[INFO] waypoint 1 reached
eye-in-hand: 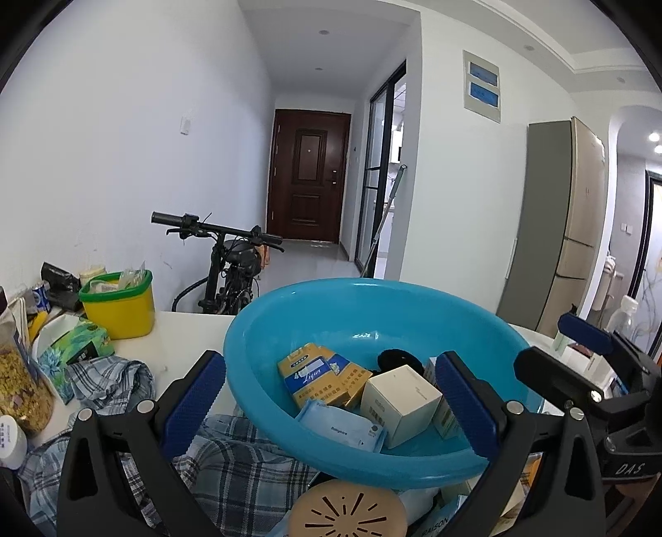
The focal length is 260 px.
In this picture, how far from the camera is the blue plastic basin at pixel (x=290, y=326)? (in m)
0.330 m.
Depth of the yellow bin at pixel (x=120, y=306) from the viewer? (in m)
0.294 m.
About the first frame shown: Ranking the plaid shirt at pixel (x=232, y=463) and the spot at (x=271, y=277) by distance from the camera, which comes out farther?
The spot at (x=271, y=277).
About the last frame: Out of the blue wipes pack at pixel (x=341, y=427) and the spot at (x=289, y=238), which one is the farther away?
The spot at (x=289, y=238).
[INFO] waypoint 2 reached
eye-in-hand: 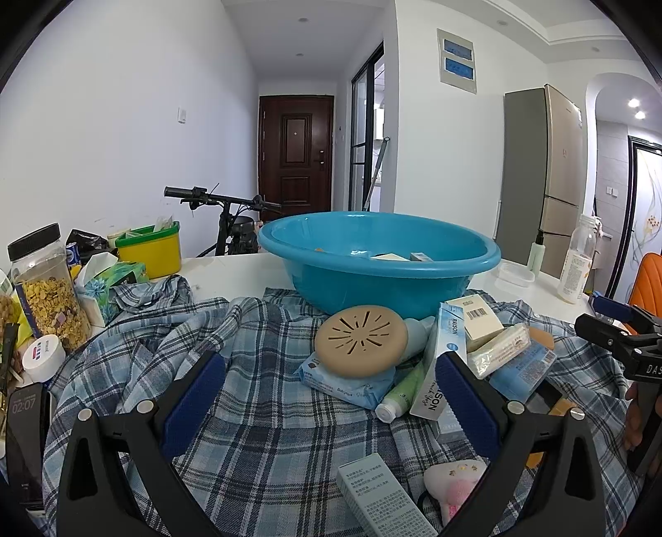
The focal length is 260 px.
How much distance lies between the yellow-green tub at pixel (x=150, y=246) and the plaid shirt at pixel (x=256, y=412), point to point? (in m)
0.376 m.
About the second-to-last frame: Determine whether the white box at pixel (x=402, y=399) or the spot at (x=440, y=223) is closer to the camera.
The white box at pixel (x=402, y=399).
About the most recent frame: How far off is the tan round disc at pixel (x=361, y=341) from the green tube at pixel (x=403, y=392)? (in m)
0.056 m.
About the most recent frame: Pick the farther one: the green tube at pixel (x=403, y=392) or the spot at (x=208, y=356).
The green tube at pixel (x=403, y=392).
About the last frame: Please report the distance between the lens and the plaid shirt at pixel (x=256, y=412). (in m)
0.185 m.
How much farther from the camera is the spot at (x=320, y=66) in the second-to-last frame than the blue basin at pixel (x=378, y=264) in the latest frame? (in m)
2.003 m.
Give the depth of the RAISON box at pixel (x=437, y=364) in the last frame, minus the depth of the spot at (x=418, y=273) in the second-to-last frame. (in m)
-1.467 m.
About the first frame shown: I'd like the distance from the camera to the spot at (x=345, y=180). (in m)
3.804 m.
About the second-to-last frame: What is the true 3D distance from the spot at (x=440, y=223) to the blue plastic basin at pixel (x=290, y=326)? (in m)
1.416 m.
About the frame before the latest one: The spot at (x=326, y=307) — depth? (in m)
0.376 m.
